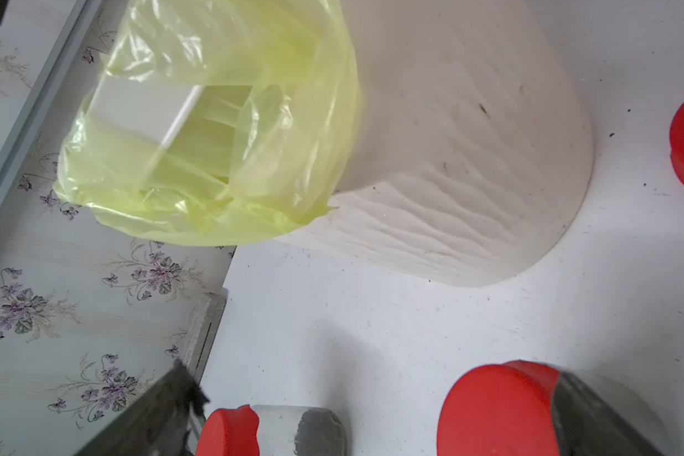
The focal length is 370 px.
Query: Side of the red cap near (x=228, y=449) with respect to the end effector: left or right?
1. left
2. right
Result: 1.
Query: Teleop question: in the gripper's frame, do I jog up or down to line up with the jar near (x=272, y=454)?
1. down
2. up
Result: 1.
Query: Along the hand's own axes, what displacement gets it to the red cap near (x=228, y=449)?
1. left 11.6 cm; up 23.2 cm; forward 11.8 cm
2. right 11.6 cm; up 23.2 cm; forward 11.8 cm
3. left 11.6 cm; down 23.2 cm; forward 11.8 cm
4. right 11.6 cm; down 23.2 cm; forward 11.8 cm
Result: 3.
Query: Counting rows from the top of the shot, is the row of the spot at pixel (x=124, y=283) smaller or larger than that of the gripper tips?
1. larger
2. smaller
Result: 2.
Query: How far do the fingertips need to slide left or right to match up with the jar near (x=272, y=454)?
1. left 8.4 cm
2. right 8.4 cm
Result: 1.
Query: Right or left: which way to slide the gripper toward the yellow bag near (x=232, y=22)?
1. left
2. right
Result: 1.
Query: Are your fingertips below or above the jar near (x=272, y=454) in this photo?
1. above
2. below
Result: 1.
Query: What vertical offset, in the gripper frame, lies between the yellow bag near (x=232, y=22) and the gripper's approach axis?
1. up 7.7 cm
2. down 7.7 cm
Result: 1.
